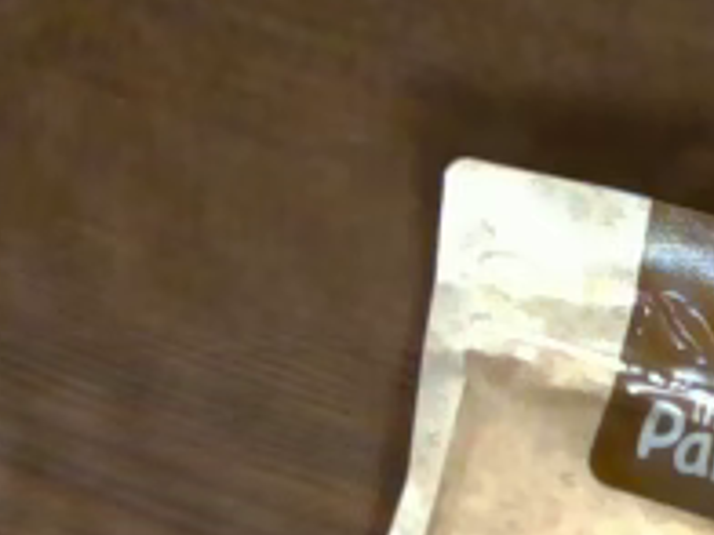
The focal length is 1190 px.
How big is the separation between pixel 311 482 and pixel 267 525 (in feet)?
0.047

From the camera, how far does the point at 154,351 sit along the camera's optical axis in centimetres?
28.9

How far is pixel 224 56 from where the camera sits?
289mm

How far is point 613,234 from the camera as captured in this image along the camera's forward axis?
0.244 meters

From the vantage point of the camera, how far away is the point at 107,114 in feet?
0.966

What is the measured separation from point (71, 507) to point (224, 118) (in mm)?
97

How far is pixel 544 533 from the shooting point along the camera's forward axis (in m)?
0.249

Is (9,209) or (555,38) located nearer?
(555,38)

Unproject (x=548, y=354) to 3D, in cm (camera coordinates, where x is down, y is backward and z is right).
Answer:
(1.9, -25.7, 4.2)

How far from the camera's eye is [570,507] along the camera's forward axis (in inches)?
9.71

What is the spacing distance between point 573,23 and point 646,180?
0.040 metres

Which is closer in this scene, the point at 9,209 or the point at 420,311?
the point at 420,311

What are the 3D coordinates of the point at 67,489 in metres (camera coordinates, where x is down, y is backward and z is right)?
(0.052, -0.292, -0.065)

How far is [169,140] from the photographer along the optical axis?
0.291 meters

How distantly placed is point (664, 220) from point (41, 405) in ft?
0.499

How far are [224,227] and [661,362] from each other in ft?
0.351

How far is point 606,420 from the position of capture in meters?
0.248

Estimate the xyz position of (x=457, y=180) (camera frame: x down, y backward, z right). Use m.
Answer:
(-0.019, -0.258, 0.022)

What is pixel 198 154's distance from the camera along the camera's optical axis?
0.289 meters

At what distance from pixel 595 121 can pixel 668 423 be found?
0.238 ft
